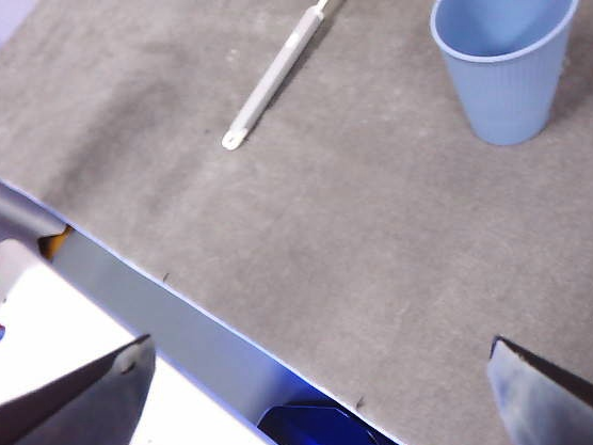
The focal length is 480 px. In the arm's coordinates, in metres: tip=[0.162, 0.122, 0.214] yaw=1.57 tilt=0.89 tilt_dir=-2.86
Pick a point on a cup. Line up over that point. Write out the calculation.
Cup: at (495, 85)
Spot straight below the gripper: (429, 437)
Gap right in the image ≈ 0.071 m
Gap up in the image ≈ 0.190 m
Image right, in the arm's axes = (cos(yaw), sin(yaw)) = (cos(1.57), sin(1.57)) = (0.001, 1.000)
Image up, in the arm's axes = (-sin(yaw), cos(yaw)) = (-1.000, 0.001)
Move = gap right × image right + gap up × image up = 0.071 × (0.001, 1.000) + 0.190 × (-1.000, 0.001) = (-0.190, 0.071) m
New position = tip + move = (0.162, 0.122) + (-0.190, 0.071) = (-0.028, 0.193) m
Length of the move = √((-0.190)² + 0.071²) = 0.203 m
Already lined up (within 0.02 m)? 0.203 ≥ 0.02, so no
